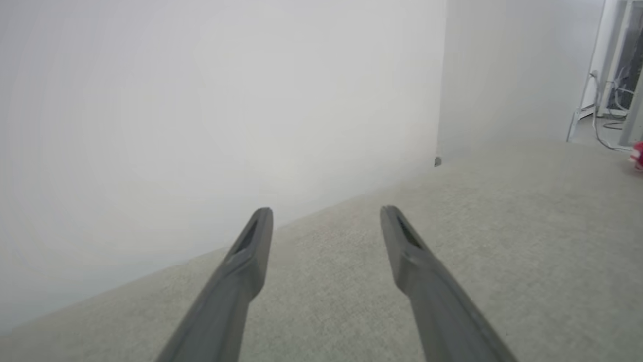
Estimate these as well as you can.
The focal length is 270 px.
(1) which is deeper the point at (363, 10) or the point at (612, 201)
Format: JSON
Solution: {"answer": "point at (363, 10)"}
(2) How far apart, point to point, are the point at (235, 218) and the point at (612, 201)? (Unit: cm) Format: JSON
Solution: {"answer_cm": 50.4}
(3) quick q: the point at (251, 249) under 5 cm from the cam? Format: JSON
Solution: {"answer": false}
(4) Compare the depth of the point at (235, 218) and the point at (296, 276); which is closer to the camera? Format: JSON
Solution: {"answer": "point at (296, 276)"}
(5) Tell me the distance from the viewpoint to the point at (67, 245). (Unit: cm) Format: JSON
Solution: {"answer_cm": 36.7}
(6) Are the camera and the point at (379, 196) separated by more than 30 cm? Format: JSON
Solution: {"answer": true}
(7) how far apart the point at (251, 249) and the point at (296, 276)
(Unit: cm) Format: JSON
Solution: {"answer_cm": 17.0}
